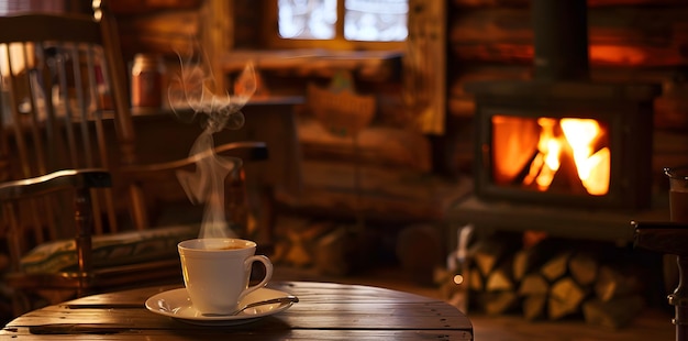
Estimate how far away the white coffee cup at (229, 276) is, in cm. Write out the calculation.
Opposite edges: (182, 272), (273, 272)
Real span across the line of sight ~ 14.1 cm
Apparent span = 273 - 182 = 91 px
Focal length ~ 990 px
Distance = focal length * real span / apparent span = 990 * 14.1 / 91 = 153.4 cm
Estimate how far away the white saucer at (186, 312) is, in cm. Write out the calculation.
Opposite edges: (144, 303), (295, 303)
Real span across the line of sight ~ 24.3 cm
Apparent span = 295 - 144 = 151 px
Distance = focal length * real span / apparent span = 990 * 24.3 / 151 = 159.3 cm
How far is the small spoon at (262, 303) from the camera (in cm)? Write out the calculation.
Opposite edges: (204, 315), (298, 298)
Real span across the line of sight ~ 15.5 cm
Apparent span = sqrt((298 - 204)**2 + (315 - 298)**2) = 96 px
Distance = focal length * real span / apparent span = 990 * 15.5 / 96 = 159.8 cm
